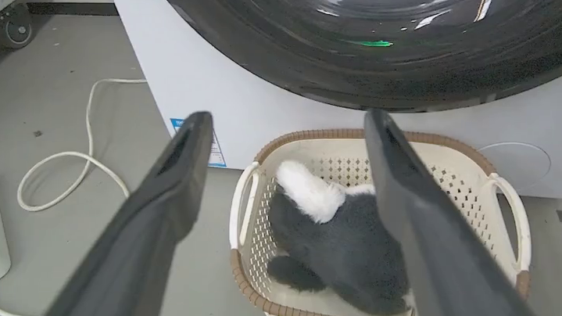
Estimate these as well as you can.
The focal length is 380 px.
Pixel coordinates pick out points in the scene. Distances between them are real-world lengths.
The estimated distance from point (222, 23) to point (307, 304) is 359 mm.
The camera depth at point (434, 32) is 348 mm.
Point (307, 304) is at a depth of 511 mm.
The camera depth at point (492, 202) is 437 mm.
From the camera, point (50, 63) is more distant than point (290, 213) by 489 mm.
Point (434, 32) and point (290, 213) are 276 mm apart.
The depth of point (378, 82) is 391 mm.
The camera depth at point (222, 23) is 388 mm.
